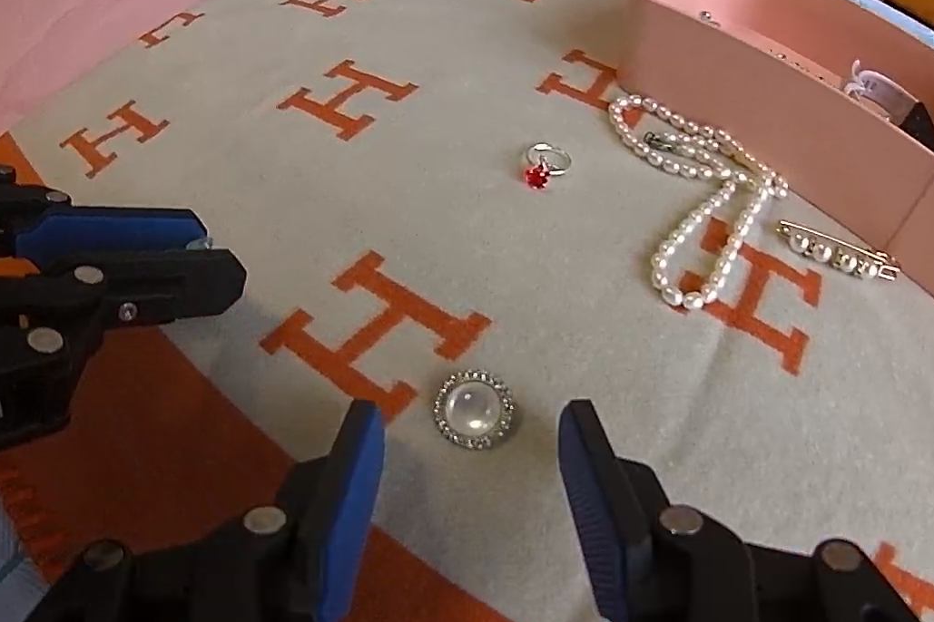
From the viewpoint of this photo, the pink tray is 163 mm away.
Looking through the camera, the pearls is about 175 mm away.
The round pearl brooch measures 21 mm across.
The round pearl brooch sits 137 mm from the camera.
